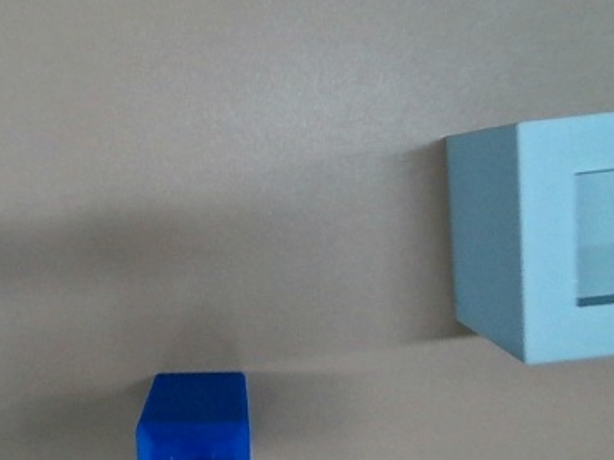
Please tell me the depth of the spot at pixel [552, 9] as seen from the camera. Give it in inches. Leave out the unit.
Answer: 12.5
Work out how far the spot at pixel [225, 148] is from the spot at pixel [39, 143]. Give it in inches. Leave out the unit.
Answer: 3.4
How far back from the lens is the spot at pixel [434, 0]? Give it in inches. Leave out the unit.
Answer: 12.3
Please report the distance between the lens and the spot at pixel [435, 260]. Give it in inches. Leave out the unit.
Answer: 12.6
